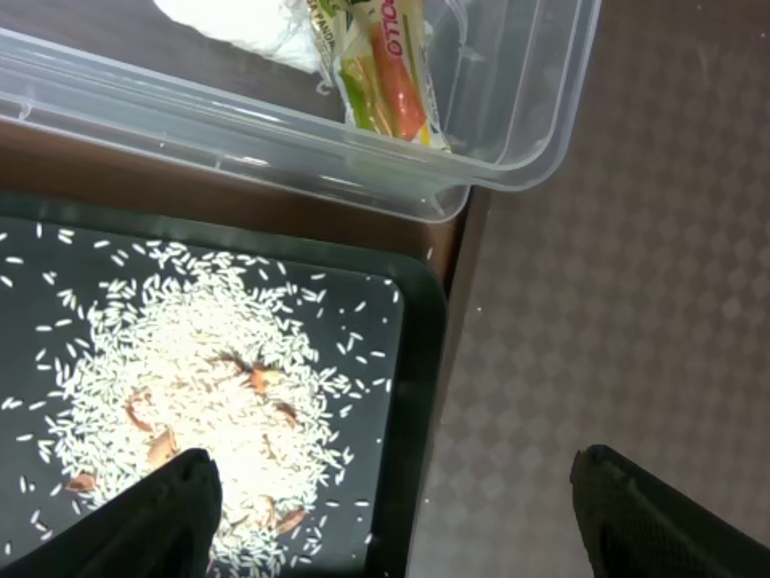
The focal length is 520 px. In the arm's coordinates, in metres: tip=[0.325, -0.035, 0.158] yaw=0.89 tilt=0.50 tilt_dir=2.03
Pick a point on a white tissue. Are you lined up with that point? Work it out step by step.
White tissue: pixel (265, 26)
Where the gripper would land: (313, 357)
Gap right in the picture ≈ -0.026 m
Gap up in the picture ≈ 0.143 m
Picture right, in the arm's axes = (cos(yaw), sin(yaw)) = (cos(0.89), sin(0.89)) = (0.629, 0.777)
Picture up, in the arm's axes = (-sin(yaw), cos(yaw)) = (-0.777, 0.629)
Move = gap right × picture right + gap up × picture up = -0.026 × (0.629, 0.777) + 0.143 × (-0.777, 0.629) = (-0.127, 0.070) m
New position = tip + move = (0.325, -0.035) + (-0.127, 0.070) = (0.198, 0.035) m
Length of the move = √((-0.127)² + 0.070²) = 0.145 m
Lined up (within 0.02 m)? 0.145 ≥ 0.02, so no
